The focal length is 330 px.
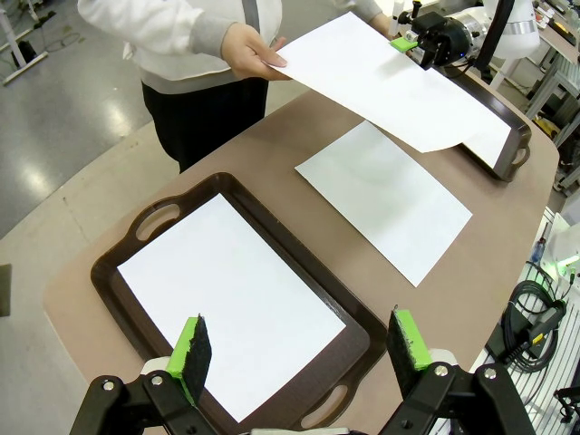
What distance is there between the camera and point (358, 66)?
44.1 centimetres

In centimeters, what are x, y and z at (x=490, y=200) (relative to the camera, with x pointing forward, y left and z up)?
(60.5, -42.7, 4.4)

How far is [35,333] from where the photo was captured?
115.7 centimetres

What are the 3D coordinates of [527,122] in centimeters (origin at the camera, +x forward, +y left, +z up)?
(74.7, -69.7, 28.9)

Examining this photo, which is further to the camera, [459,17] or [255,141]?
[255,141]

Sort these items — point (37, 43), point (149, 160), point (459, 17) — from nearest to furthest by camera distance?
point (459, 17), point (149, 160), point (37, 43)

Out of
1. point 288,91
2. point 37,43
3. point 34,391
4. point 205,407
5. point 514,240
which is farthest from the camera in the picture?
point 37,43

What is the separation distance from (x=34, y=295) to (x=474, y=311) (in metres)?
1.752

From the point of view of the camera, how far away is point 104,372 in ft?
1.327

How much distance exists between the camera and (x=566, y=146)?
168.7cm

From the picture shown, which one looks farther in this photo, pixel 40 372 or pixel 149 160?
pixel 149 160

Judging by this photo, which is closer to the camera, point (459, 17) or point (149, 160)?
point (459, 17)

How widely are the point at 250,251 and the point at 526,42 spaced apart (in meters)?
0.597

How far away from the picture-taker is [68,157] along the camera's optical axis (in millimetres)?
1587

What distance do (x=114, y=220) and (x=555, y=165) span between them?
5.826 ft

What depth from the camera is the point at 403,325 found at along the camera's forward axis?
4.73 inches

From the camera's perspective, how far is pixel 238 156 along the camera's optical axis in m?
0.591

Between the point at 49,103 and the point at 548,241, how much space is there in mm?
2806

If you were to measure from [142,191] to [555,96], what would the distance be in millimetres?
3144

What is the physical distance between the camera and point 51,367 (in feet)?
3.624

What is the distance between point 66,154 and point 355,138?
1754 millimetres

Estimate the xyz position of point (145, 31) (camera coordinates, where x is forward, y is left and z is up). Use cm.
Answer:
(42.9, 23.2, 30.6)

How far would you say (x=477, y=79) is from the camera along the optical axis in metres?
0.789
